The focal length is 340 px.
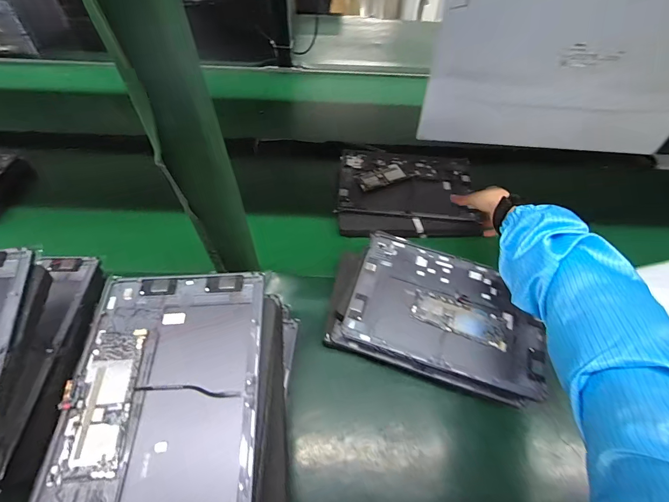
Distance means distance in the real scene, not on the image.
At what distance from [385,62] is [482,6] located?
51.8 centimetres

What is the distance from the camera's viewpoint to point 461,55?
0.531 meters

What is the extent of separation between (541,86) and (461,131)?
0.430 feet

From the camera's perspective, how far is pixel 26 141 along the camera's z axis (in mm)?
718

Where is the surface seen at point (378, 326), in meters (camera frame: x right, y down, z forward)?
(0.058, 0.098, 0.436)

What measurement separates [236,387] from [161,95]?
9.90 inches

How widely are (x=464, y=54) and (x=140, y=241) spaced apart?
669 millimetres

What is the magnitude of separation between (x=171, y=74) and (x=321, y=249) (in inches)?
15.61

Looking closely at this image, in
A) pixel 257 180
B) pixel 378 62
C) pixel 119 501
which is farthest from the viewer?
pixel 378 62

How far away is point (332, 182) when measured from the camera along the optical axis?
78.9 centimetres

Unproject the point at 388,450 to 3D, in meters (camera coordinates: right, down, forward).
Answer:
(0.065, 0.240, 0.404)

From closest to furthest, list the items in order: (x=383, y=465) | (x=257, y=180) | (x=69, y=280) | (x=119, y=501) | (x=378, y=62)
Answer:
(x=119, y=501) → (x=383, y=465) → (x=69, y=280) → (x=257, y=180) → (x=378, y=62)

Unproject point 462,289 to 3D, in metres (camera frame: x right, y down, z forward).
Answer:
(0.179, 0.054, 0.468)

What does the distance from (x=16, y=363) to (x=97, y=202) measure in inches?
25.47

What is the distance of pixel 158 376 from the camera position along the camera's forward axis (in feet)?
1.038

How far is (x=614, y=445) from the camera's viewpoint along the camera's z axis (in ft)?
0.744

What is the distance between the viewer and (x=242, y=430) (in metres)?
0.290

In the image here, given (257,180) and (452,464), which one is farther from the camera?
(257,180)

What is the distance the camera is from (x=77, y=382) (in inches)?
12.06

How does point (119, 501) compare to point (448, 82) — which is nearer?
point (119, 501)

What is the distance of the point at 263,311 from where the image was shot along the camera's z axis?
35.2 centimetres

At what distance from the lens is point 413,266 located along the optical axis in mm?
487

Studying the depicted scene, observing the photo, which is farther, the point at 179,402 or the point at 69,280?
the point at 69,280
